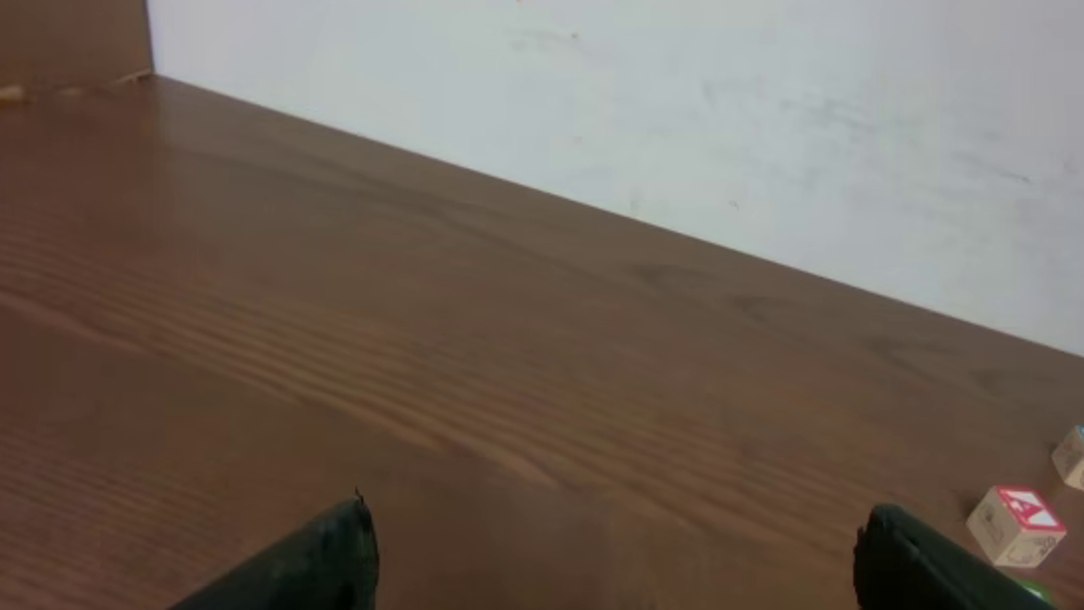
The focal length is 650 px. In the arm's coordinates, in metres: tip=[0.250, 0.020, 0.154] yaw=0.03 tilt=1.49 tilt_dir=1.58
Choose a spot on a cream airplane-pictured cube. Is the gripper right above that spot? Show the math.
Cream airplane-pictured cube: at (1018, 528)
Going straight down, the gripper lands: below the picture
Error right in the picture ~ 0.248 m
Error up in the picture ~ 0.164 m
Picture right, in the arm's axes = (cos(yaw), sin(yaw)) = (cos(0.03), sin(0.03)) = (1.000, 0.030)
Picture up, in the arm's axes = (-sin(yaw), cos(yaw)) = (-0.030, 1.000)
Move = error right * picture right + error up * picture up = 0.248 * (1.000, 0.030) + 0.164 * (-0.030, 1.000) = (0.243, 0.171) m
Goal = tip + move = (0.250, 0.020) + (0.243, 0.171) = (0.493, 0.191) m
Length of the move = sqrt(0.243**2 + 0.171**2) = 0.297 m
Lined up (within 0.02 m)? 0.297 >= 0.02, so no
